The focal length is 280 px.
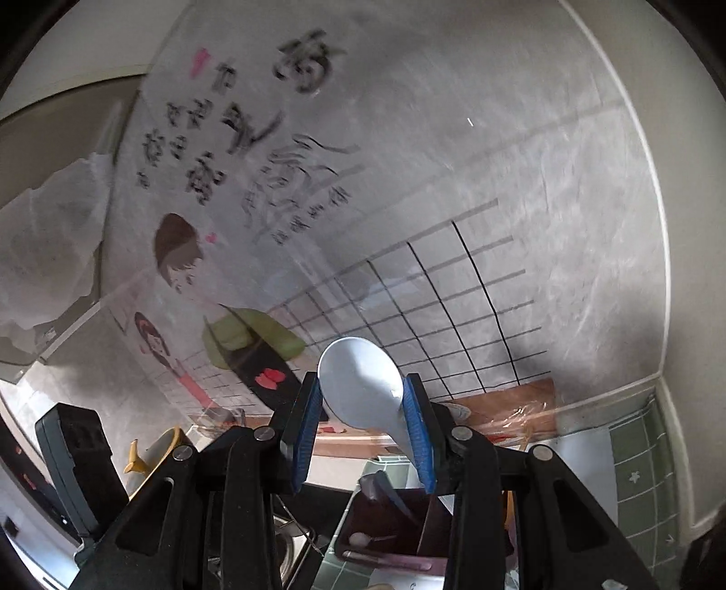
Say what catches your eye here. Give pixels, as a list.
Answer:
- pale blue plastic spoon (360,386)
- yellow dish (154,449)

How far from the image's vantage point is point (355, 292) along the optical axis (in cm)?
26.9

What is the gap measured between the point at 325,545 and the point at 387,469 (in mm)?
167

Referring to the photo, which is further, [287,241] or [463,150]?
[287,241]

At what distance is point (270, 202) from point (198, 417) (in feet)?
3.013

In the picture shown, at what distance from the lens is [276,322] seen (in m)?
0.337

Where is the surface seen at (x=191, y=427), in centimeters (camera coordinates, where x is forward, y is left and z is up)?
(96.1, 73.3, -51.1)

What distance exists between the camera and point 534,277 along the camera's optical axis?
0.645 feet

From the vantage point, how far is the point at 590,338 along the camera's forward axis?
201mm

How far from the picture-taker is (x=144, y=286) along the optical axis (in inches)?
17.53

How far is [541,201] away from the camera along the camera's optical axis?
0.535 feet

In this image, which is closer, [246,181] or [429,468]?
[429,468]

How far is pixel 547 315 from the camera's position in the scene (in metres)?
0.209

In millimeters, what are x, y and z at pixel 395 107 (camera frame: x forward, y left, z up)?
(162, -24, 145)

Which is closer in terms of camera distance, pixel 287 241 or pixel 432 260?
pixel 432 260

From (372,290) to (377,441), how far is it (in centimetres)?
27.2

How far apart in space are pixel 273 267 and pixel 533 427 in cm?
36.1

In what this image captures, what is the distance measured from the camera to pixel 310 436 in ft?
0.283
